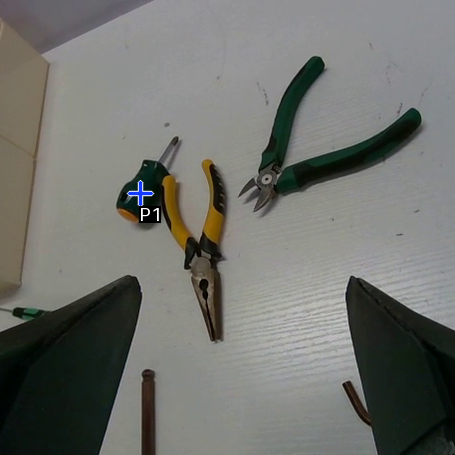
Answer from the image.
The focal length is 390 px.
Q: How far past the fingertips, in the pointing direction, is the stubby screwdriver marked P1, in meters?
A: 0.177 m
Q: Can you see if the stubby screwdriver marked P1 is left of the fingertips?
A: yes
